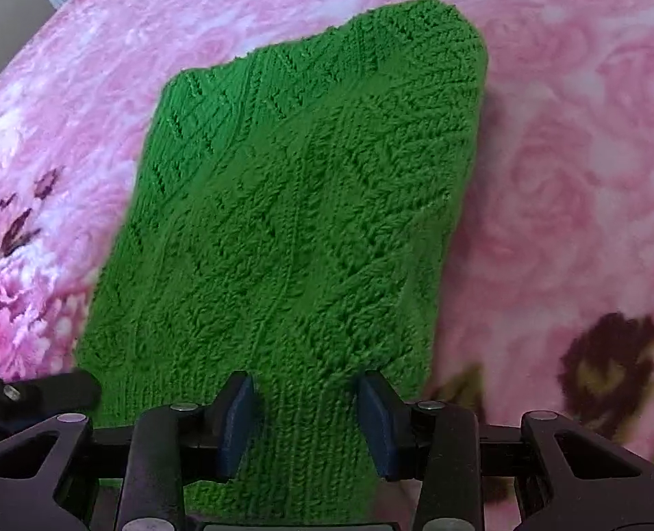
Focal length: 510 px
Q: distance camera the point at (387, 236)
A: roughly 172 mm
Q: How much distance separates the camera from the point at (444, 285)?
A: roughly 228 mm
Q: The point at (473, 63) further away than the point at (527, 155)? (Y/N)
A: N
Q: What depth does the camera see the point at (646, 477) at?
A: roughly 65 mm
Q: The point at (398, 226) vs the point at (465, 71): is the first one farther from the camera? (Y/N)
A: N
